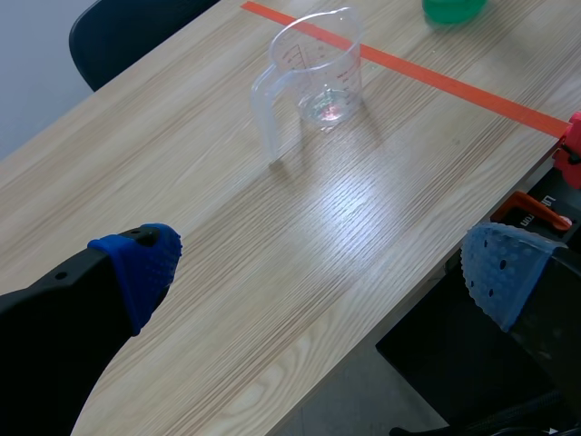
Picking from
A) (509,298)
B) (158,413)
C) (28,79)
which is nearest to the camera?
(509,298)

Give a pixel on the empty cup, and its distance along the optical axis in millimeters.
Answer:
(319, 78), 333 millimeters

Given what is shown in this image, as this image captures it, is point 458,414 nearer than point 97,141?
Yes

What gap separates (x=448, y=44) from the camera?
1.352 ft

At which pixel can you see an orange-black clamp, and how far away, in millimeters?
(536,213), 484 millimeters

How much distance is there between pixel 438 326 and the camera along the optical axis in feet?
1.560

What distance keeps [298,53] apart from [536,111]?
0.245 metres

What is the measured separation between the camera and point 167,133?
18.78 inches

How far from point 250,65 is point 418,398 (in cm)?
83.1

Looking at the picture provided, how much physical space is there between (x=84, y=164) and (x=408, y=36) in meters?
0.462

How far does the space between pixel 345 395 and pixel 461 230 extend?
2.493 ft

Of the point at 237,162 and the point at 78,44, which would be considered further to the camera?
the point at 78,44

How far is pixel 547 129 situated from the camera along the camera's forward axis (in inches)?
12.59

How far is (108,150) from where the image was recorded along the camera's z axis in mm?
496

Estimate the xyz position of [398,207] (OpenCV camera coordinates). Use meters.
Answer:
(0.095, -0.016, 0.322)

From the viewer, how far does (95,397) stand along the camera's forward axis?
0.308 m

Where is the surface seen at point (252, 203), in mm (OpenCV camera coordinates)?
(-42, -24, 373)

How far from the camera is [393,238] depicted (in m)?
0.307

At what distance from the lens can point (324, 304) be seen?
0.295m
